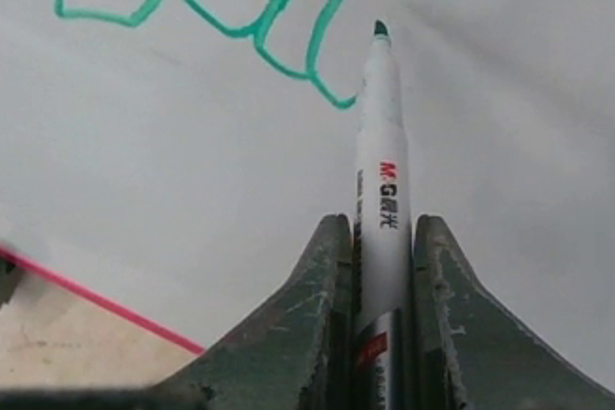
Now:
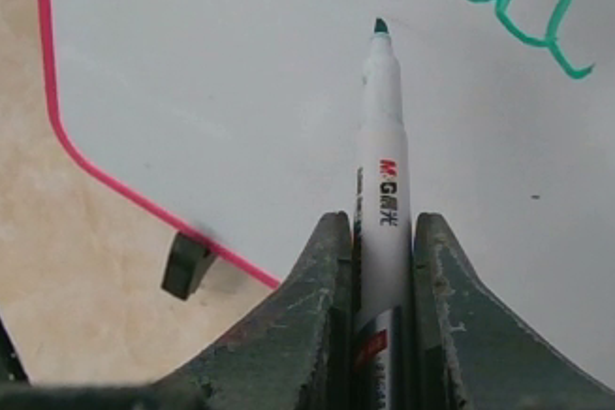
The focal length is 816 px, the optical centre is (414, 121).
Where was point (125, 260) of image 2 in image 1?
out of view
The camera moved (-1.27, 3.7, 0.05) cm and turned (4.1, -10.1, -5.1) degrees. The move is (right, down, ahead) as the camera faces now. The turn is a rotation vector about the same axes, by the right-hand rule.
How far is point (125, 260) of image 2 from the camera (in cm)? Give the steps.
Match in image 1: out of view, so can't triangulate
Estimated depth ≈ 38.9 cm
